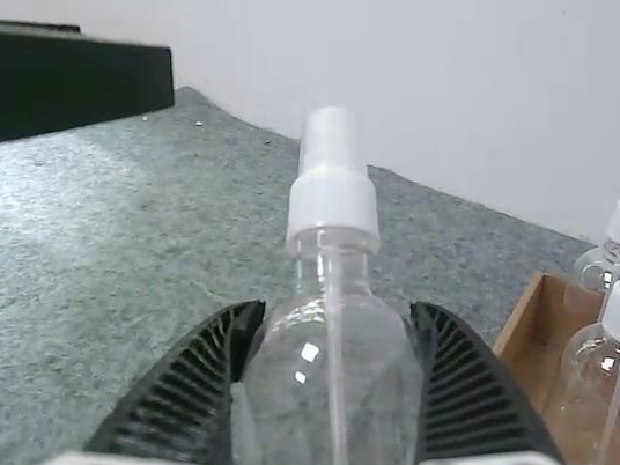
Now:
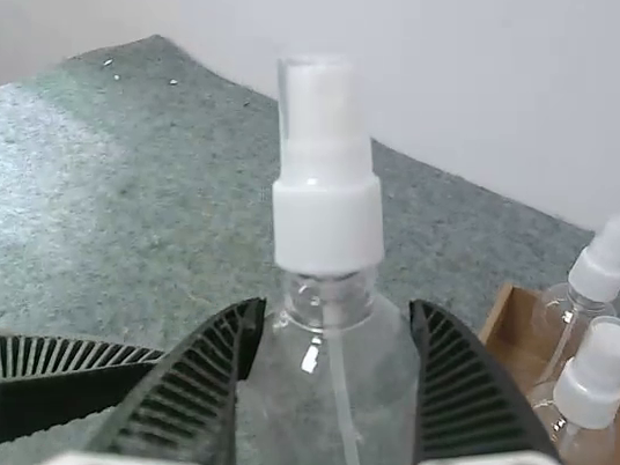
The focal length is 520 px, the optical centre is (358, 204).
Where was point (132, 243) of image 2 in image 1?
[150, 247]
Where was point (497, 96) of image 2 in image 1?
[516, 118]
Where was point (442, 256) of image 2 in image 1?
[466, 268]
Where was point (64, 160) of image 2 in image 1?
[88, 180]
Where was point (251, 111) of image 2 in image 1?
[272, 148]
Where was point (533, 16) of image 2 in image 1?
[548, 37]
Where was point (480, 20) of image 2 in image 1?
[497, 45]
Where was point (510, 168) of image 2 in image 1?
[531, 191]
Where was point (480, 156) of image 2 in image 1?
[500, 181]
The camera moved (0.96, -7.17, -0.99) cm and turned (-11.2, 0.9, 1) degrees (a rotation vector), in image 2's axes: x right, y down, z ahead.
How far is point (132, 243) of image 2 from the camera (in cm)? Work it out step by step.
In image 1: (150, 247)
Lens distortion: small
Without the rotation = (150, 247) rotated by (11.2, -0.9, -1) degrees = (140, 149)
Shift in y = 149 - 243 = -94 px
Pixels from centre = 149 - 204 = -55 px
Depth = (focal length * move down - pixels from centre * move ahead) / shift = (520 * (-7.17) - (-55) * (-0.99)) / (-94) = (-3728.4 - 54.45) / (-94) = -3782.85 / (-94) = 40.2 cm
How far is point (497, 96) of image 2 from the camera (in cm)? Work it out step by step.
In image 1: (516, 118)
Lens distortion: small
Without the rotation = (516, 118) rotated by (11.2, -0.9, -1) degrees = (513, 6)
Shift in y = 6 - 96 = -90 px
Pixels from centre = 6 - 204 = -198 px
Depth = (focal length * move down - pixels from centre * move ahead) / shift = (520 * (-7.17) - (-198) * (-0.99)) / (-90) = (-3728.4 - 196.02) / (-90) = -3924.42 / (-90) = 43.6 cm
